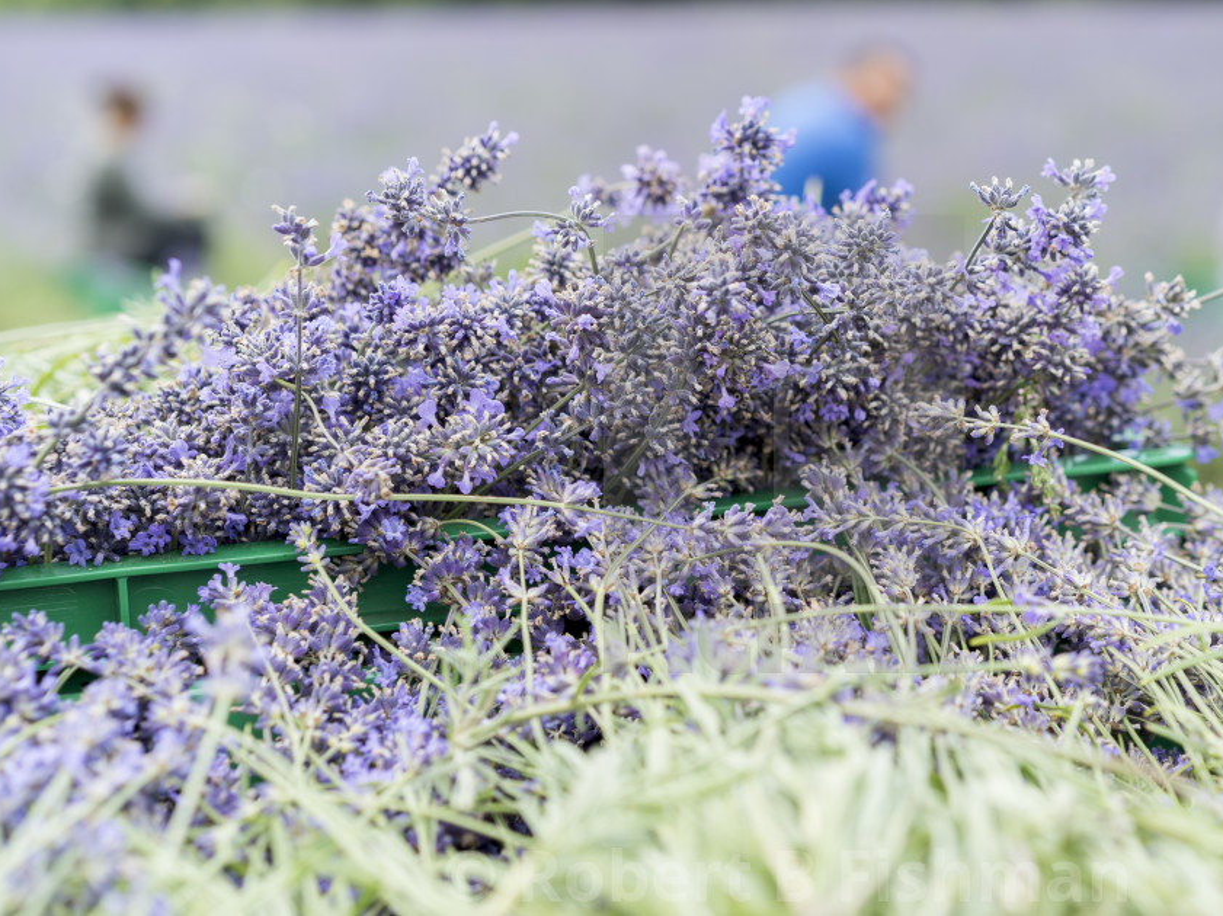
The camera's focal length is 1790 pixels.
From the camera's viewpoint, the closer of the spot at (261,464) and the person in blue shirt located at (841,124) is the spot at (261,464).
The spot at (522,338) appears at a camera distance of 242cm.
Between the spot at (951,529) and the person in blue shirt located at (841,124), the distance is 264cm.
